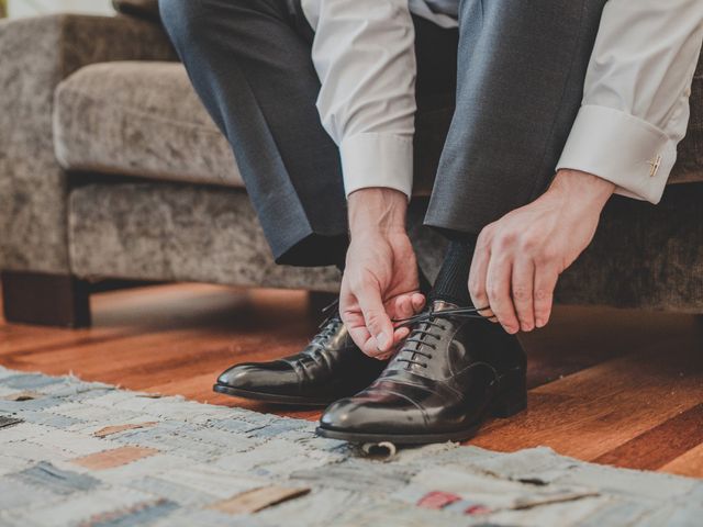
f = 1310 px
Euclidean distance the shirt cuff seen at (621, 152) to the dark navy ribbed sock seen at (455, 273) (feet)	0.8
which farther the sofa seat cushion seen at (140, 125) vs the black leather oxford shoe seen at (436, 383)	sofa seat cushion
